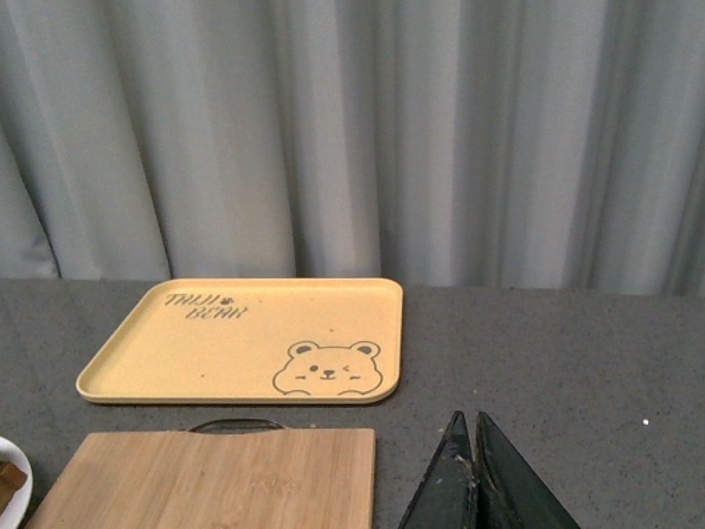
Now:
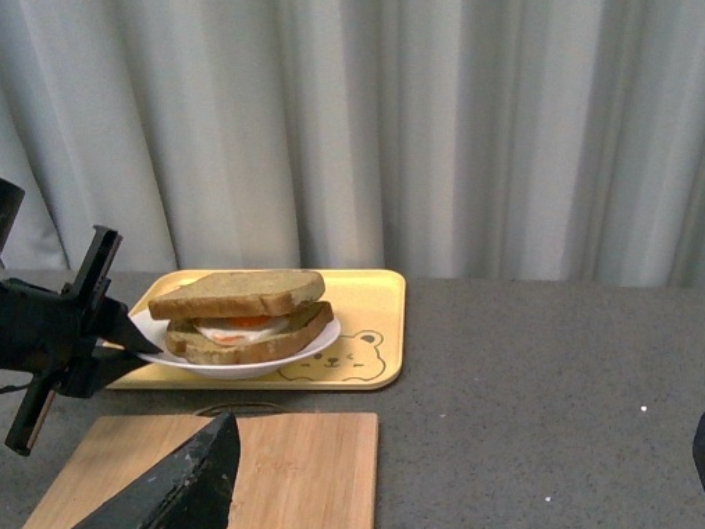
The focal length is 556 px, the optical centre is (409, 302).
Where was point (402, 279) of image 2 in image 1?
[399, 287]
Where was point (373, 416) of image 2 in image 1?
[370, 432]
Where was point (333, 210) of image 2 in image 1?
[328, 218]
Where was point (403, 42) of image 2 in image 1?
[400, 48]
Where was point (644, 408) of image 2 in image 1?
[646, 422]
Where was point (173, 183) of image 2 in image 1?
[166, 190]
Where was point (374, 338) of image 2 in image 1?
[371, 350]
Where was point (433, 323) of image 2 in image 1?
[430, 333]
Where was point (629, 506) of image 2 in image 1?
[632, 524]
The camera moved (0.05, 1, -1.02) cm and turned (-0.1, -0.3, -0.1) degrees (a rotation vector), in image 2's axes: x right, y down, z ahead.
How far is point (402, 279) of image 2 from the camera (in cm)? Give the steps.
Match in image 1: (399, 287)
Lens distortion: small
Without the rotation = (399, 287) rotated by (0.1, 0.3, 0.1) degrees = (402, 286)
Parallax in y = 286 - 279 = 7 px, too small to triangulate
Depth by eye ≈ 69.8 cm
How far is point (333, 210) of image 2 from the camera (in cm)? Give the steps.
Match in image 1: (328, 218)
Lens distortion: small
Without the rotation = (328, 218) rotated by (0.1, 0.3, 0.1) degrees = (331, 217)
Parallax in y = 217 - 210 = 7 px, too small to triangulate
Depth by eye ≈ 69.0 cm
